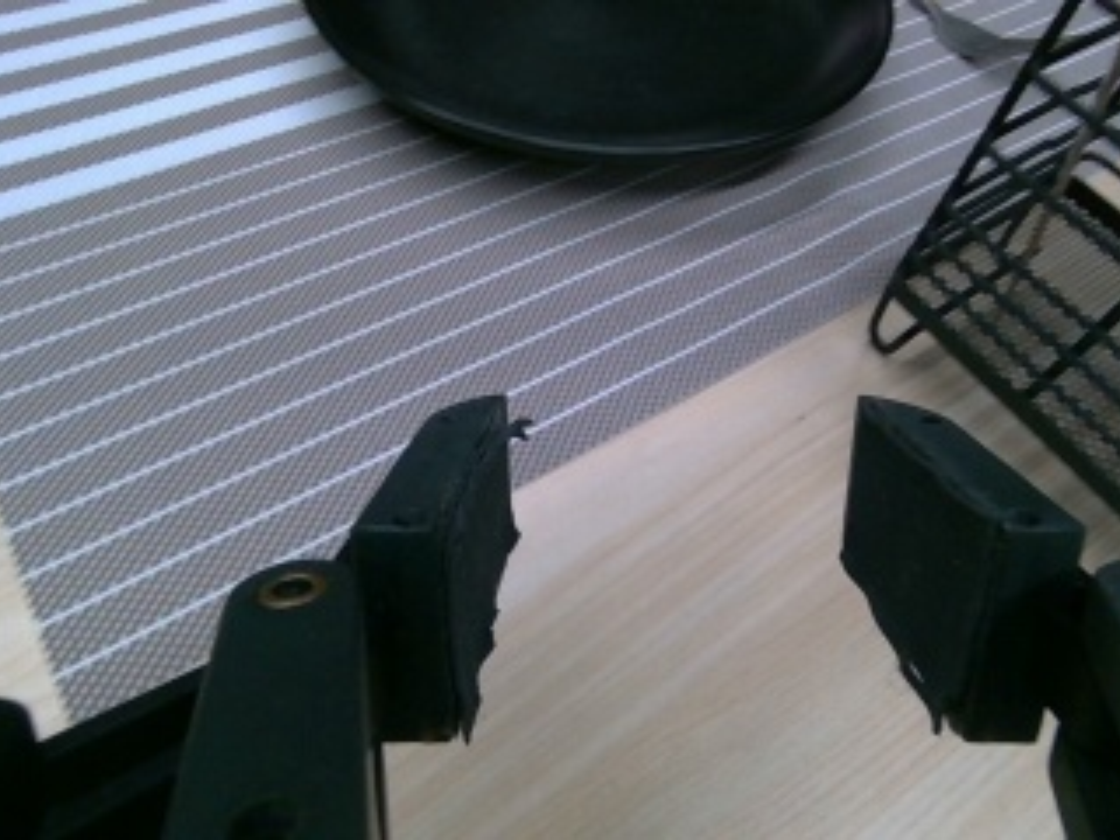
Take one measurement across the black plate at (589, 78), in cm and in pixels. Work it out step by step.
True size ≈ 15.9 cm
Edges: (369, 80), (869, 80)
Apparent size = 869 - 369 = 500 px
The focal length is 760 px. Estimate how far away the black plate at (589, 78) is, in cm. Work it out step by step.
Depth = focal length × true size / apparent size = 760 × 15.9 / 500 = 24.2 cm
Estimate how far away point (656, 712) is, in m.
0.17
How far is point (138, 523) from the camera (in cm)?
17.7
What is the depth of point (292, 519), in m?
0.18
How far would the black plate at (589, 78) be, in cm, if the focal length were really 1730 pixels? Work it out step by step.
Depth = focal length × true size / apparent size = 1730 × 15.9 / 500 = 55.0 cm
